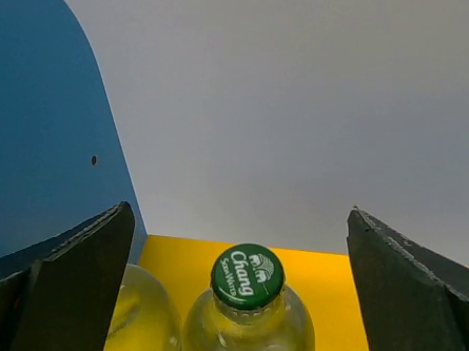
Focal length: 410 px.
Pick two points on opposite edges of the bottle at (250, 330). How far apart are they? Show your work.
Real span: about 6.0 cm
Opposite edges: (183, 330), (313, 330)
Apparent span = 313 - 183 = 130 px
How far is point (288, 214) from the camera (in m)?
0.366
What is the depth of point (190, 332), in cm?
18.3
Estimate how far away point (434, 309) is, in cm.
7.9
